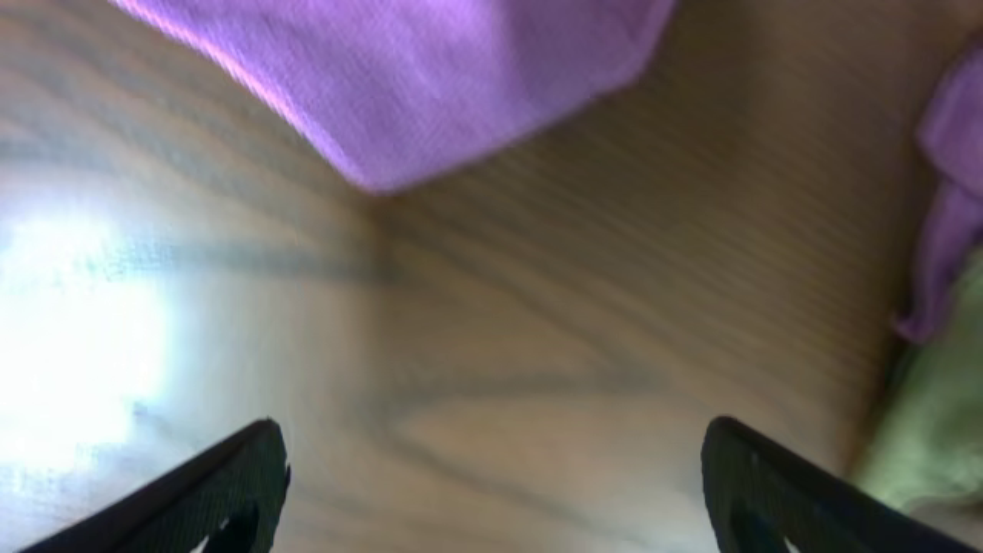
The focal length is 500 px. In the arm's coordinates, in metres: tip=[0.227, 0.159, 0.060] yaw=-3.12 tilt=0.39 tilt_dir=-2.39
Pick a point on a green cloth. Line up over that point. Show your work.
Green cloth: pixel (919, 467)
Going straight down, the gripper lands at: (422, 344)
Gap right in the image ≈ 0.208 m
Gap up in the image ≈ -0.065 m
Image right, in the arm's axes = (cos(yaw), sin(yaw)) = (cos(-3.12), sin(-3.12)) = (-1.000, -0.022)
Image up, in the arm's axes = (-sin(yaw), cos(yaw)) = (0.022, -1.000)
Move = gap right * image right + gap up * image up = 0.208 * (-1.000, -0.022) + (-0.065) * (0.022, -1.000) = (-0.209, 0.060) m
Target = tip + move = (0.227, 0.159) + (-0.209, 0.060) = (0.018, 0.219) m
Length of the move = sqrt((-0.209)^2 + 0.060^2) = 0.217 m
Lined up before moving (within 0.02 m)? 0.217 >= 0.02, so no
